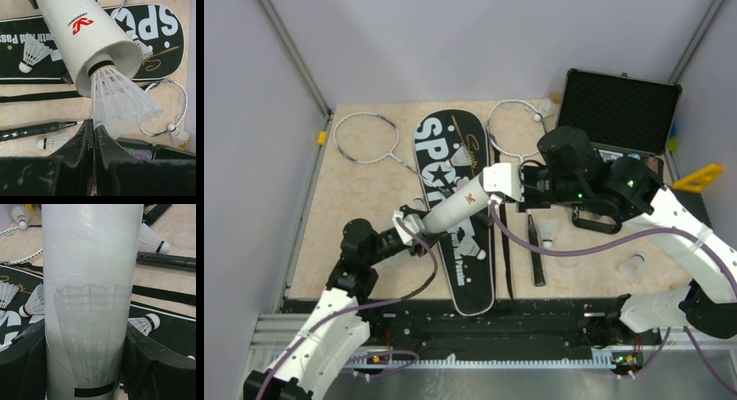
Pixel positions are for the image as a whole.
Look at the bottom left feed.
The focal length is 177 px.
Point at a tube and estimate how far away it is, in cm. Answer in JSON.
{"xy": [91, 285], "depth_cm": 8.3}
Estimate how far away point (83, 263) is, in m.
0.081
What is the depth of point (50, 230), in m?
0.083
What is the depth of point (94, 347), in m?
0.091
